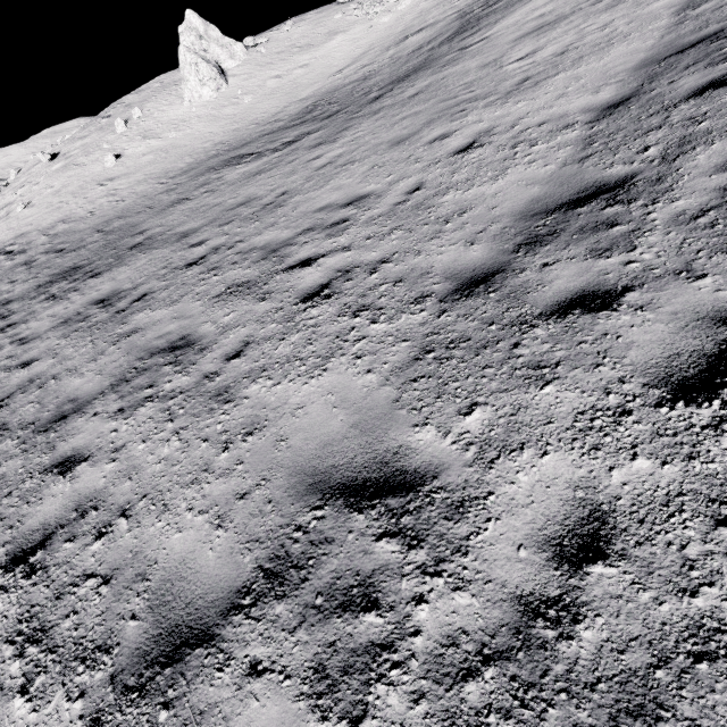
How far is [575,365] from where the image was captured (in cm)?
276

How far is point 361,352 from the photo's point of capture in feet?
12.8

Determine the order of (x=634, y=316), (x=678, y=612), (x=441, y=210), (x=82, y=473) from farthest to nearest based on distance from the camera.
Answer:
(x=441, y=210), (x=82, y=473), (x=634, y=316), (x=678, y=612)

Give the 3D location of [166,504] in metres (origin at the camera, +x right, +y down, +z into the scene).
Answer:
(-1.82, 1.31, 3.36)

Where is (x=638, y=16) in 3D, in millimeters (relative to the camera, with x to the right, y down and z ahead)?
(5663, -7134, 7473)

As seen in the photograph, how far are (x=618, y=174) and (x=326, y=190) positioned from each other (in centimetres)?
547

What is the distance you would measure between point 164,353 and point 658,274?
5978 millimetres

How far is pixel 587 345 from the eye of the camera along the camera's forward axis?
9.32 ft

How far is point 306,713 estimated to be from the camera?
2.00 m

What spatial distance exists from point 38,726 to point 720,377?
16.4 ft

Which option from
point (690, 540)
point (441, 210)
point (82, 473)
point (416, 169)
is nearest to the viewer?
point (690, 540)

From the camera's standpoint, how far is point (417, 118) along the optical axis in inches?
351

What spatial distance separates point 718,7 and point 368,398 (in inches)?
361

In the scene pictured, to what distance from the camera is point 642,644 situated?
68.2 inches

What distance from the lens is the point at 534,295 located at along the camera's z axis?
3484 millimetres

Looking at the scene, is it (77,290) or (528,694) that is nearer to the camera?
(528,694)

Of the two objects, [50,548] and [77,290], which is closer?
[50,548]

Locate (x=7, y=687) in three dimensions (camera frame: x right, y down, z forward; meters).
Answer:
(-2.62, 2.38, 2.67)

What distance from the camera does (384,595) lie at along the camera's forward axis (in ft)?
7.42

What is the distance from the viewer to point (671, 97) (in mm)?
4879

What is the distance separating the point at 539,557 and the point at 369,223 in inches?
210

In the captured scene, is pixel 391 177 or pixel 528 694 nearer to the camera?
pixel 528 694

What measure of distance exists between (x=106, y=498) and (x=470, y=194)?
599 centimetres
